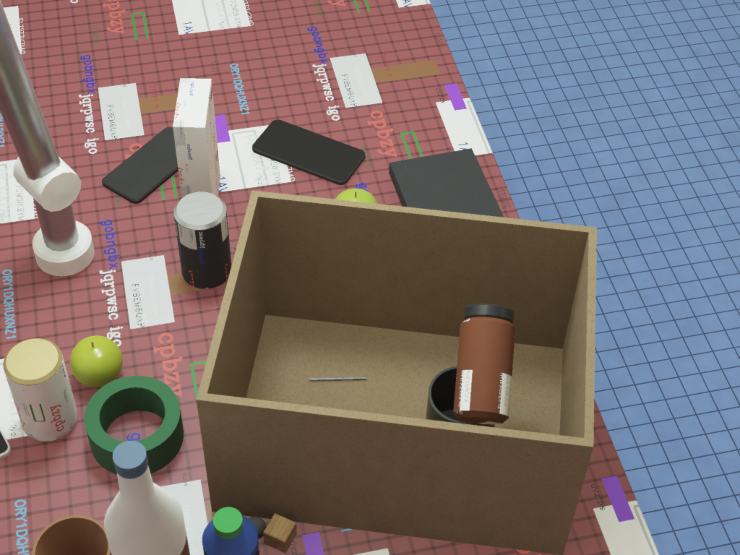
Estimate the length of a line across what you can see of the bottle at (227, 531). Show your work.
Actual size ≈ 5.5 cm
Edge pixels: (204, 531), (256, 531)
Apparent size = 256 − 204 = 52 px
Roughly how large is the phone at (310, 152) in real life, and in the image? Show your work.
Actual size ≈ 15.2 cm
Edge pixels: (261, 134), (355, 169)
Apparent size = √((355 − 261)² + (169 − 134)²) = 100 px
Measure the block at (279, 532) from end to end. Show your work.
Actual size ≈ 3.6 cm
Edge pixels: (273, 548), (286, 518)
Apparent size = √((286 − 273)² + (548 − 518)²) = 33 px
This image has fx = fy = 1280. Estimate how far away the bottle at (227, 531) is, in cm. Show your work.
Depth = focal length × actual size / apparent size = 1280 × 5.5 / 52 = 135.4 cm
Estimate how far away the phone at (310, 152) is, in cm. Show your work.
Depth = focal length × actual size / apparent size = 1280 × 15.2 / 100 = 194.6 cm
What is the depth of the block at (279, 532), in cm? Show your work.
Depth = focal length × actual size / apparent size = 1280 × 3.6 / 33 = 139.6 cm
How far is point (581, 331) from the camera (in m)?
1.416
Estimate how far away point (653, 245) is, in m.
2.705
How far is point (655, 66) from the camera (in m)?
3.089
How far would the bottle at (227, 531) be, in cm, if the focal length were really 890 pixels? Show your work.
Depth = focal length × actual size / apparent size = 890 × 5.5 / 52 = 94.1 cm
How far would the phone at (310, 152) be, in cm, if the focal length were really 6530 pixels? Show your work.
Depth = focal length × actual size / apparent size = 6530 × 15.2 / 100 = 992.6 cm
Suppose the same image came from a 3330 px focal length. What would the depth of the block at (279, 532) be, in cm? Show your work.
Depth = focal length × actual size / apparent size = 3330 × 3.6 / 33 = 363.3 cm
